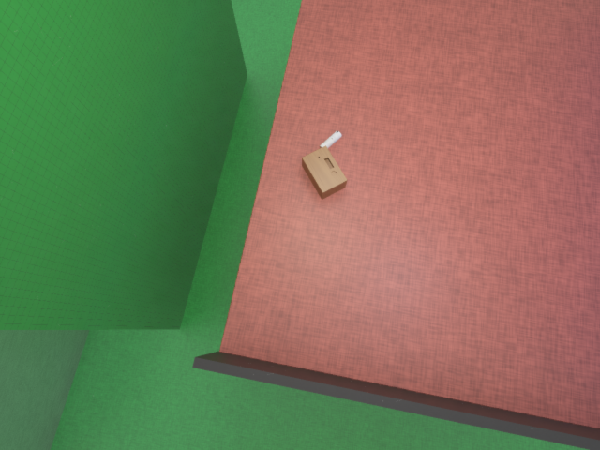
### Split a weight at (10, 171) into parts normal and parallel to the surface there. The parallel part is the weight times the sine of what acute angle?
90 degrees

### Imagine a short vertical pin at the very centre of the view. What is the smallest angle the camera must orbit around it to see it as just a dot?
16 degrees

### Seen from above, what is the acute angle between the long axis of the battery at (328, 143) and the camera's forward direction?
48 degrees

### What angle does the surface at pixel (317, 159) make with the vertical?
90 degrees

